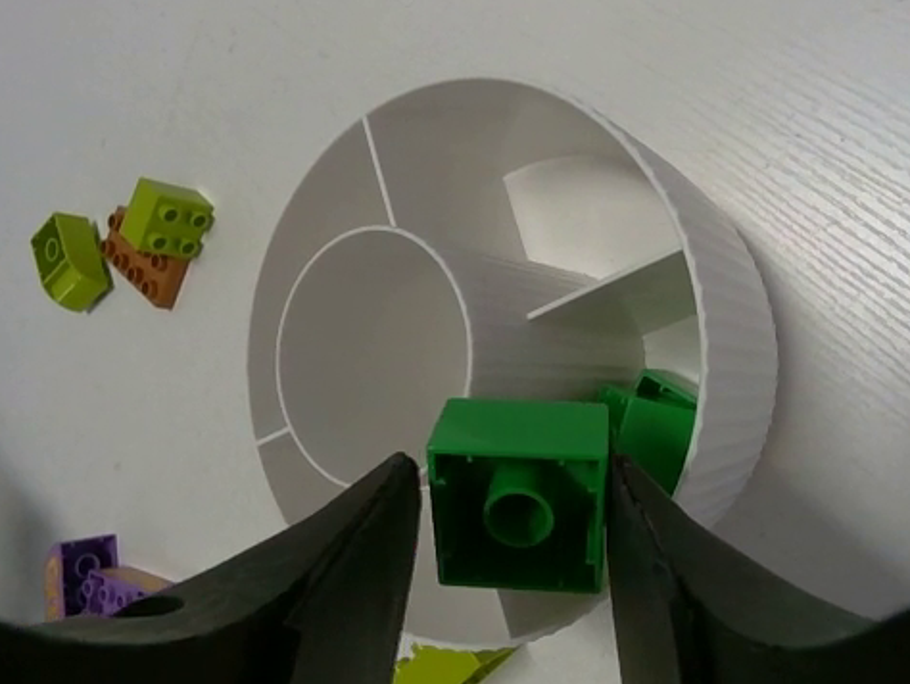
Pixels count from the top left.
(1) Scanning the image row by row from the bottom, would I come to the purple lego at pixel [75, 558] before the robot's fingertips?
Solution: Yes.
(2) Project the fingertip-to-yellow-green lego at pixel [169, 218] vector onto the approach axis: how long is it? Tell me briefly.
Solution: 22.0 centimeters or so.
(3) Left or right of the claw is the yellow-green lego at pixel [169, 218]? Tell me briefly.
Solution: I'm going with left.
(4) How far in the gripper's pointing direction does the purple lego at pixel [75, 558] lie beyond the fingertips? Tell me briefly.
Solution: About 10.6 centimeters along the axis.
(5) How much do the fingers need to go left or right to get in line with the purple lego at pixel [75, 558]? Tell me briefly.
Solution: My estimate is 25.6 centimeters to the left.
